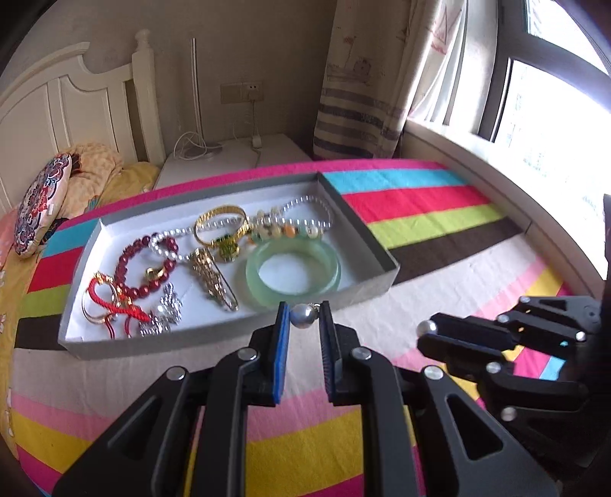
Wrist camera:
what is distance of the pearl earring at (304, 315) to the camera
Answer in centimeters.
=> 12.3cm
Measure how far point (434, 244) and point (261, 444) are from each other. Answer in centimeters.
=> 26.3cm
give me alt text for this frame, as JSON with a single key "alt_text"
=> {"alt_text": "Black gripper fingers holding a small pearl-like bead in front of an open box of jewelry on a striped cloth"}
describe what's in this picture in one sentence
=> A black gripper pinches a small pearly bead in front of a shallow gray box of bracelets and other jewelry, with a bed, a curtain and a bright window behind.
What's the distance between the pearl earring at (304, 315) and point (273, 201)? Answer in centimeters.
=> 18.8cm
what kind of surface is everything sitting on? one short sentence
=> It's a surface covered with a colorful striped cloth.
